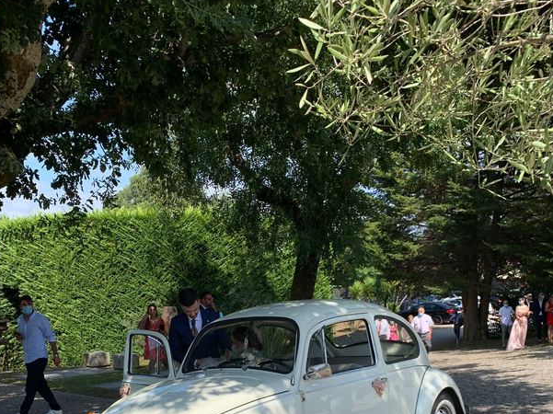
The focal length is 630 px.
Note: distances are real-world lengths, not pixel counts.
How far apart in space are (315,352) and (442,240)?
18539 millimetres

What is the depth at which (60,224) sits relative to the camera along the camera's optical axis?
11515 millimetres

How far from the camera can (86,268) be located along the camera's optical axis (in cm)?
1834

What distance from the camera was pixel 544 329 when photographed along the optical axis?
71.8 ft

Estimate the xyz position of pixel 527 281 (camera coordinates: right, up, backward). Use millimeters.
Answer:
(8508, -2541, -21271)

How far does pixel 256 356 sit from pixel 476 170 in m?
2.94

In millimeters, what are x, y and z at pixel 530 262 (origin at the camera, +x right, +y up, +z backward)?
(8183, -1794, -20241)

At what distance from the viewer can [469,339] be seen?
24.7m

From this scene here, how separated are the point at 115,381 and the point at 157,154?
608 cm

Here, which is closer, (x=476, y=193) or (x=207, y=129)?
(x=207, y=129)

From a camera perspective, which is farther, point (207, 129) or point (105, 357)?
point (105, 357)

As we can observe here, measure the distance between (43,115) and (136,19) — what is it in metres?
1.81

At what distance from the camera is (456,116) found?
6547 millimetres

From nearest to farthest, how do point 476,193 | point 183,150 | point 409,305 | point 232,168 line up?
point 183,150
point 232,168
point 476,193
point 409,305

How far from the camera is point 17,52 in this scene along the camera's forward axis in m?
6.48

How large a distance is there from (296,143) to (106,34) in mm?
4538

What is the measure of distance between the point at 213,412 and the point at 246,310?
1.66 m

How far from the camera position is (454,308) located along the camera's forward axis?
3898 centimetres

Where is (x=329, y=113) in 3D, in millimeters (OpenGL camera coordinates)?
(481, 841, -5651)

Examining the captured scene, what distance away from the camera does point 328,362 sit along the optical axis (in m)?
5.79

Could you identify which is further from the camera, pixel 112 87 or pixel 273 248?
pixel 273 248

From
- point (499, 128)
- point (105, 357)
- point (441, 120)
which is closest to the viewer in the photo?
point (499, 128)

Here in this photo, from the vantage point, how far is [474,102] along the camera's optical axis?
6154mm
